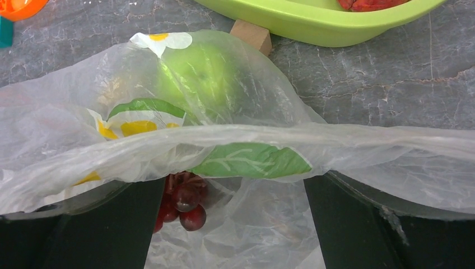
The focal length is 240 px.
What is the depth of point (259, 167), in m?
0.117
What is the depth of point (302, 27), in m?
0.158
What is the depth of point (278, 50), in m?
0.218
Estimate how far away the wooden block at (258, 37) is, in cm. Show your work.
Physical size ≈ 3.6 cm
Endpoints: (235, 22), (272, 46)
Size in the image = sqrt((272 - 235)^2 + (46 - 22)^2) = 44 px
Distance from the camera = focal length * physical size / size in the image = 240 * 3.6 / 44 = 19.6 cm
